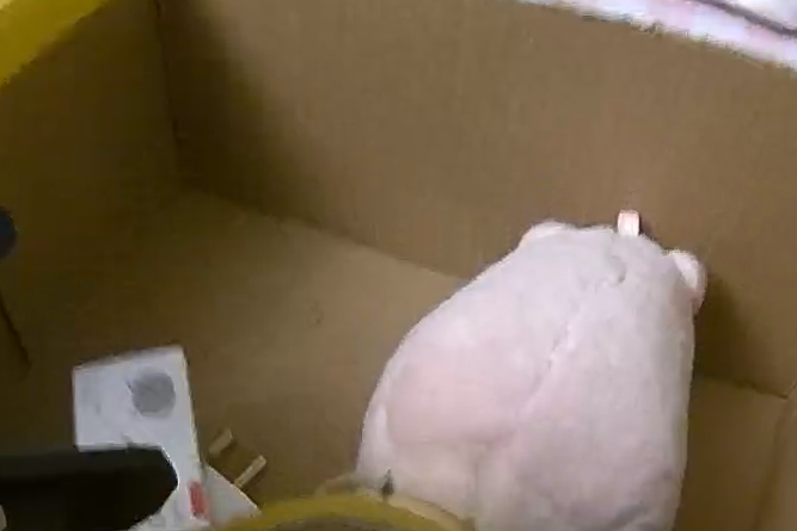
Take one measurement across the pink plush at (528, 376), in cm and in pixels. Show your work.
True span ≈ 7.0 cm
Edges: (405, 335), (687, 429)
Apparent span = √((687 - 405)² + (429 - 335)²) = 297 px
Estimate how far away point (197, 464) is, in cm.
20.8
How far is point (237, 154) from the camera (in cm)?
30.1
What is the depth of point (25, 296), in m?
0.26
